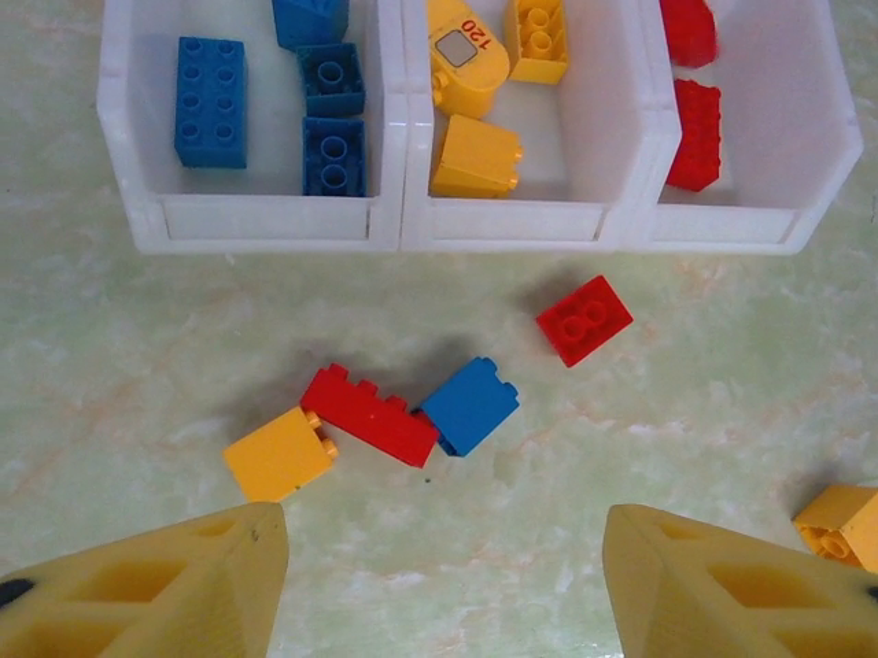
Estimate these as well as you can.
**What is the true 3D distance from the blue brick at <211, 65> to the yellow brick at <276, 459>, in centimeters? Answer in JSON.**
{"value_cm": 20.3}

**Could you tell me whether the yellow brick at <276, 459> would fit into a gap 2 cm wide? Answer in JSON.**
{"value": false}

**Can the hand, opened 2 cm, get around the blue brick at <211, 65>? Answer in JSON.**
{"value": false}

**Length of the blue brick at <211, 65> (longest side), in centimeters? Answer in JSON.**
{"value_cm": 6.7}

